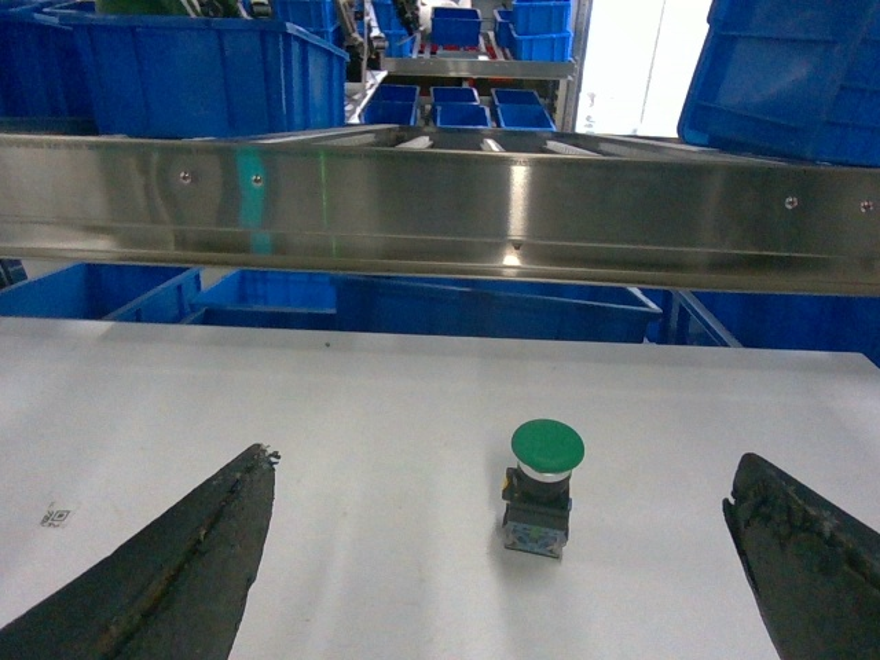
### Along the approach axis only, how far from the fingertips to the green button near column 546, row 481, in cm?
14.3 cm

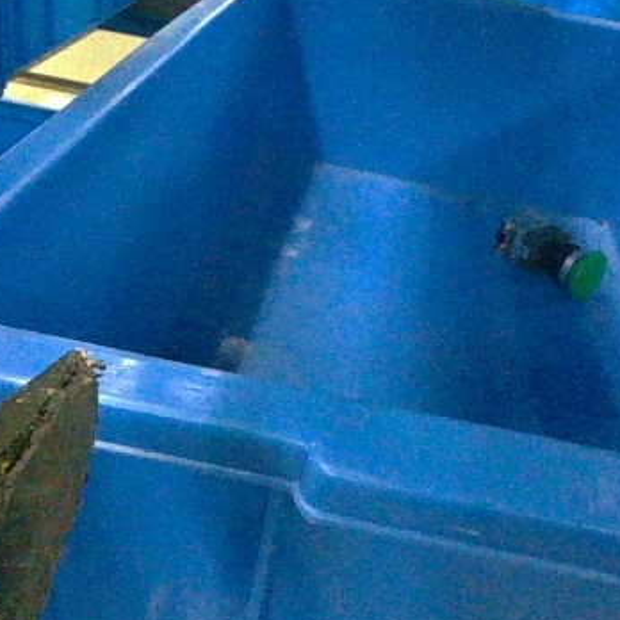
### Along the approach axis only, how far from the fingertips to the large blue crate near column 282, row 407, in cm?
3.7 cm

